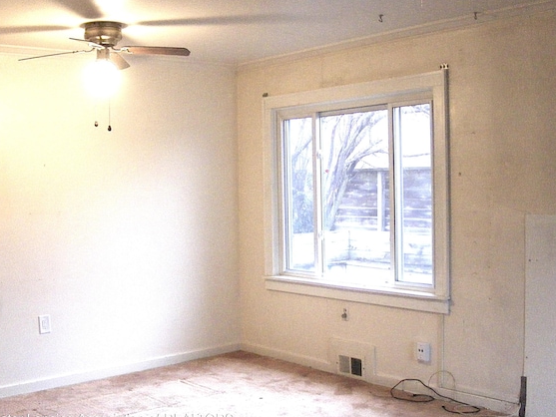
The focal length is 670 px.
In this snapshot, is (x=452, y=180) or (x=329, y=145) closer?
(x=452, y=180)

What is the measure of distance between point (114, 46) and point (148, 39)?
1.17 feet

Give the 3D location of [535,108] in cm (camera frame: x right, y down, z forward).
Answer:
(152, -59, 400)

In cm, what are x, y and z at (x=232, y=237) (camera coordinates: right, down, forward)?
(-40, 26, 589)

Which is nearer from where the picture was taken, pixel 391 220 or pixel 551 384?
pixel 551 384

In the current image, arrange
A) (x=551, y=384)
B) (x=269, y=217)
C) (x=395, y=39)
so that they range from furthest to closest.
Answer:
(x=269, y=217) → (x=395, y=39) → (x=551, y=384)

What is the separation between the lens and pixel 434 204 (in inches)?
176

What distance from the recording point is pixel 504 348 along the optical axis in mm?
4163

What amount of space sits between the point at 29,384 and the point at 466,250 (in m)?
3.18

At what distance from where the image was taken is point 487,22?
13.7ft

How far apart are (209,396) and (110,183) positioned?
70.6 inches

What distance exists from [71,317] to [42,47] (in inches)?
78.5

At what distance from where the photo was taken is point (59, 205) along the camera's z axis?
4925 mm

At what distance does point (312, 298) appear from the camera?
5.31m

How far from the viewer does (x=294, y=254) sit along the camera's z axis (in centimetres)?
563

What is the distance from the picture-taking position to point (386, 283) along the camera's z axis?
4.87 meters

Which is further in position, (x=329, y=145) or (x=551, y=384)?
(x=329, y=145)

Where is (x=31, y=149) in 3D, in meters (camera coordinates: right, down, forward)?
(-1.77, -0.43, 4.79)

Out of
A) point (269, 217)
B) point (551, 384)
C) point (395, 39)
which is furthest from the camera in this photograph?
point (269, 217)

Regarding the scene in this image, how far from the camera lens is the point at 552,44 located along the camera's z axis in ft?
12.8

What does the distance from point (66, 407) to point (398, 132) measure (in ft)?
9.67

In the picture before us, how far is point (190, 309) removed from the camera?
5626mm

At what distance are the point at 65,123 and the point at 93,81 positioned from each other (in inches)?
15.5
